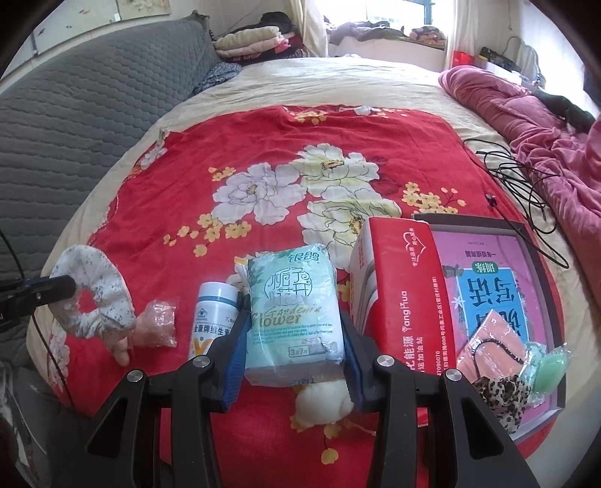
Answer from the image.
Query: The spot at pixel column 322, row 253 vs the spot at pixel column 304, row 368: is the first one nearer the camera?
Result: nope
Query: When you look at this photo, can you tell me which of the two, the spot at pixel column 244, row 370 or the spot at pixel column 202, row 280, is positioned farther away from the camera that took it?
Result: the spot at pixel column 202, row 280
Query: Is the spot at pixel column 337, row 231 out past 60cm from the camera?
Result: nope
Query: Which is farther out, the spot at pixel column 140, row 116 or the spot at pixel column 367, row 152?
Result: the spot at pixel column 140, row 116
